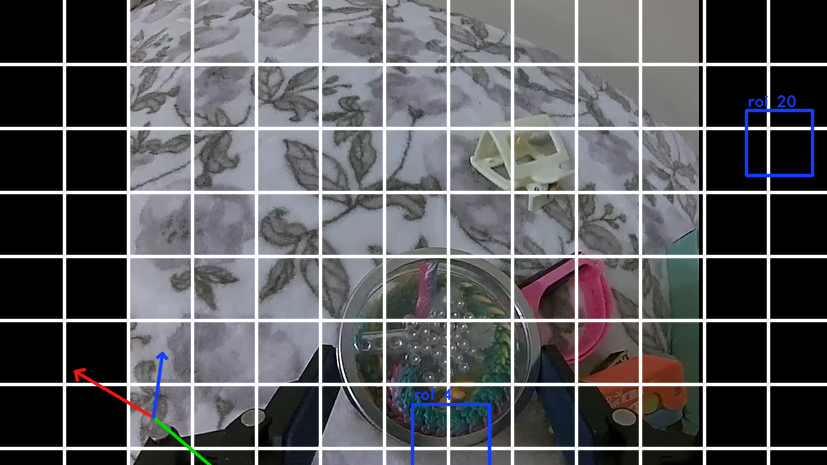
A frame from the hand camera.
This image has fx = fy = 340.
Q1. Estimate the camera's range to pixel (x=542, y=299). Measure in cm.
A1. 16.1 centimeters

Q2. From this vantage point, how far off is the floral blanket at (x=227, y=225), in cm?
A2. 15.2 centimeters

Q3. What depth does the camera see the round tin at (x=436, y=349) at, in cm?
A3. 10.3 centimeters

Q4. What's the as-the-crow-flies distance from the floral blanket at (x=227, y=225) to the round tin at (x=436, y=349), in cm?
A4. 11.9 centimeters

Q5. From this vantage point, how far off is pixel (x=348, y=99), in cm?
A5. 20.3 centimeters

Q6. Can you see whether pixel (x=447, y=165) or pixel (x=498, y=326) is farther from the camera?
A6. Pixel (x=447, y=165)

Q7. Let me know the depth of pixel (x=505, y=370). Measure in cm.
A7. 10.1 centimeters

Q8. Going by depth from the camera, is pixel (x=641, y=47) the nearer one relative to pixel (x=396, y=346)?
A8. No

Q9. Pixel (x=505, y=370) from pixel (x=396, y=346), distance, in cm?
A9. 3.7 centimeters

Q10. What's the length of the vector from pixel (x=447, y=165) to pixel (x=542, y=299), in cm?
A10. 9.0 centimeters

